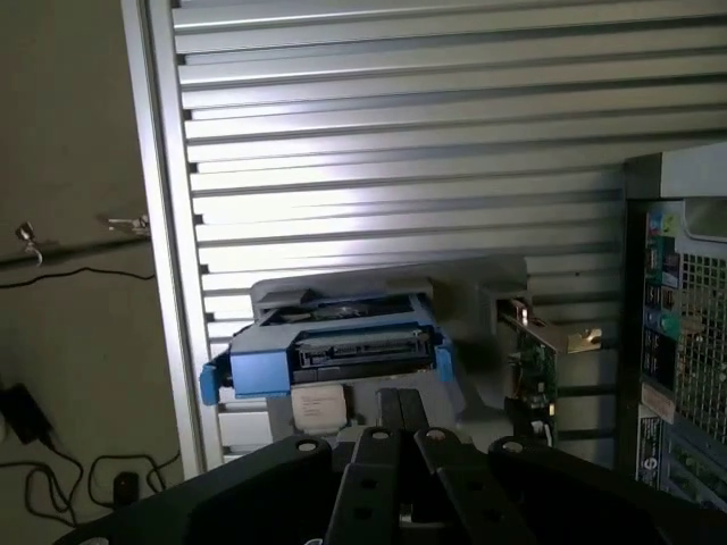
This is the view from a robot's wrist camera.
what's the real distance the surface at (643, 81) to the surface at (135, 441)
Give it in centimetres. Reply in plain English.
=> Straight-line distance, the surface at (643, 81) to the surface at (135, 441): 150.3 centimetres.
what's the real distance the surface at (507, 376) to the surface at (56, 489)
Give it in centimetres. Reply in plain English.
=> Straight-line distance, the surface at (507, 376) to the surface at (56, 489): 162.3 centimetres.
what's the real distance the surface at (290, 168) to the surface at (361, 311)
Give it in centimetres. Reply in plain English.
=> Straight-line distance, the surface at (290, 168) to the surface at (361, 311): 13.4 centimetres.
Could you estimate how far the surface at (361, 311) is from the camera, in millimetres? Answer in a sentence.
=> The surface at (361, 311) lies at roughly 286 millimetres from the camera.
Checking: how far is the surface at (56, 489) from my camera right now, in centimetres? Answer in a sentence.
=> The camera is separated from the surface at (56, 489) by 139.9 centimetres.
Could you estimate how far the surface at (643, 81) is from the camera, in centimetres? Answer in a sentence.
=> The depth of the surface at (643, 81) is 32.5 centimetres.
